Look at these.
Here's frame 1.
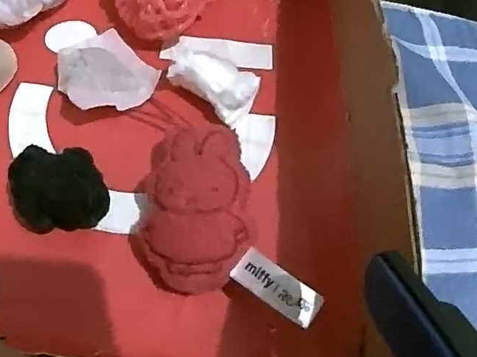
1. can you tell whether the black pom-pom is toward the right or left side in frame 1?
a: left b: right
a
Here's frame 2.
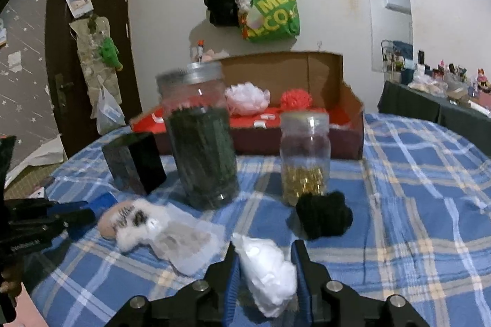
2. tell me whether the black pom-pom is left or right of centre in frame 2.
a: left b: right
b
